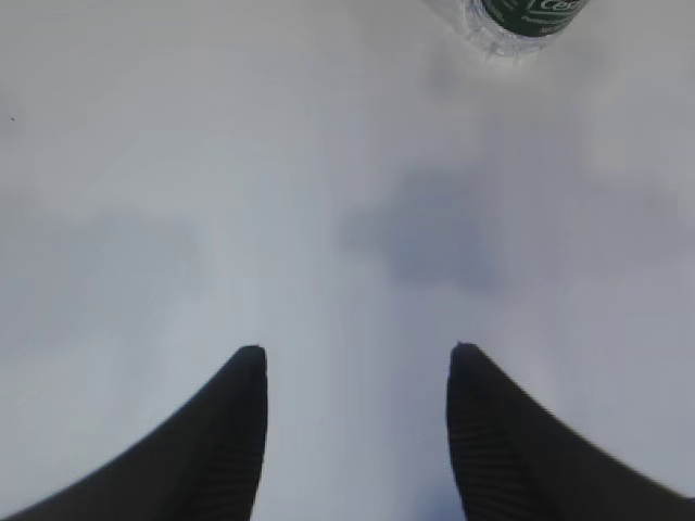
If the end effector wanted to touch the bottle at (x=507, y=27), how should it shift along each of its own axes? 8.0 cm right, 7.7 cm up, 20.5 cm forward
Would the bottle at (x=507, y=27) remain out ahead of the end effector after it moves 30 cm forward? no
